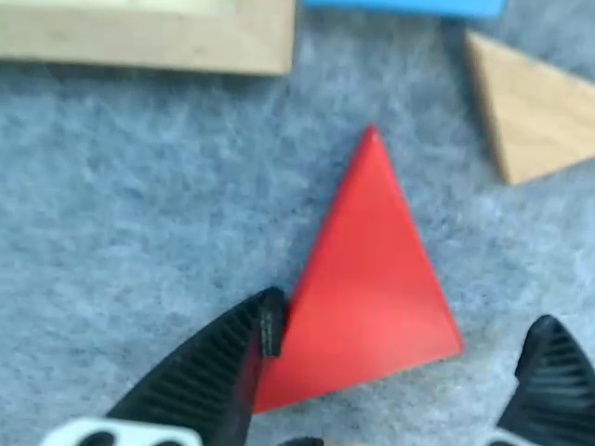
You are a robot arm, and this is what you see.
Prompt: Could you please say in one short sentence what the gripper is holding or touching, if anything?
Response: The gripper's left finger appears to be touching the red triangular piece.

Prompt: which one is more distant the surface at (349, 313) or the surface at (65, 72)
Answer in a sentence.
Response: Of the surface at (349, 313) and the surface at (65, 72), the more remote from the camera is the surface at (349, 313).

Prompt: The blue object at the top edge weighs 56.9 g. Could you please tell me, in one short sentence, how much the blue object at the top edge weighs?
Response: The blue object at the top edge weighs 56.9 g.

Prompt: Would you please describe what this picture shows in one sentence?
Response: A close-up view shows a red triangular piece by the dark fingers of a gripper on a grey-blue, felt-like surface, with a wood-coloured triangular piece, a pale wooden edge and a blue object partly in view.

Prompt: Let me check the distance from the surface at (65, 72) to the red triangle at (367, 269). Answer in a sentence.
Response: The straight-line distance between the surface at (65, 72) and the red triangle at (367, 269) is 3.0 inches.

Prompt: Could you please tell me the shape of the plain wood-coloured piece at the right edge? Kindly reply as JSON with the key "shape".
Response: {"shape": "triangle"}

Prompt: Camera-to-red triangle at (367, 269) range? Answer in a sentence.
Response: The camera sees the red triangle at (367, 269) at a depth of 3.9 inches.

